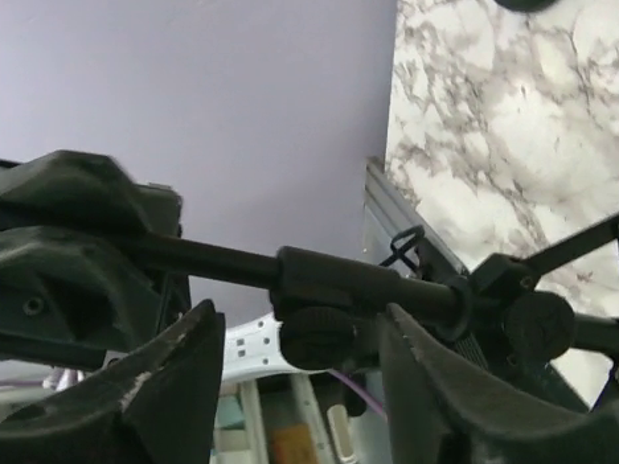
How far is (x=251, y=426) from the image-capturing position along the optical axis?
2.359 meters

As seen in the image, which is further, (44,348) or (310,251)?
(44,348)

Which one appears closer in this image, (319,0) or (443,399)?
(443,399)

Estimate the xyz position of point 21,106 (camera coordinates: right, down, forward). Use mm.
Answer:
(-327, -143, 598)

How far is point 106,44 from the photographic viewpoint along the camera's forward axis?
58.5 centimetres

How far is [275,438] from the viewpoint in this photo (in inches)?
96.96

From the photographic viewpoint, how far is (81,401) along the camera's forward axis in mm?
81

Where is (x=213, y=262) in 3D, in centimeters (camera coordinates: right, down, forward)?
(-2.8, 0.9, 15.3)

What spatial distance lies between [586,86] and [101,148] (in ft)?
1.754

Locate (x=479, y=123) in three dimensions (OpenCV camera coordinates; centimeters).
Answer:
(14.1, -9.0, 42.7)

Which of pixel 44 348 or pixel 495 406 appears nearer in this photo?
pixel 495 406

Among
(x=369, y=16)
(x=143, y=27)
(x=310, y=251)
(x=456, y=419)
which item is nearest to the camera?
(x=456, y=419)

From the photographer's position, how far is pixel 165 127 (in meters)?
0.641

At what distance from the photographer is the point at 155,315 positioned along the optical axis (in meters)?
0.163

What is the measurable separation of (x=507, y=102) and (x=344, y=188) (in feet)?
1.173

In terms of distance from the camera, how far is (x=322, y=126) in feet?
2.220

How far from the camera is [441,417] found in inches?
2.76

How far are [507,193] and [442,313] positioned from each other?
259 millimetres

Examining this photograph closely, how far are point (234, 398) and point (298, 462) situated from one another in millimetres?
424

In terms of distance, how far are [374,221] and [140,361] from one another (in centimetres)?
62.6

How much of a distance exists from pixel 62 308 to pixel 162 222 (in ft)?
0.138

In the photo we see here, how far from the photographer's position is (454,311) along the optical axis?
0.553ft

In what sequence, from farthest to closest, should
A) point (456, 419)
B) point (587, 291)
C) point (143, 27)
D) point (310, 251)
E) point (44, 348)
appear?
1. point (143, 27)
2. point (587, 291)
3. point (44, 348)
4. point (310, 251)
5. point (456, 419)
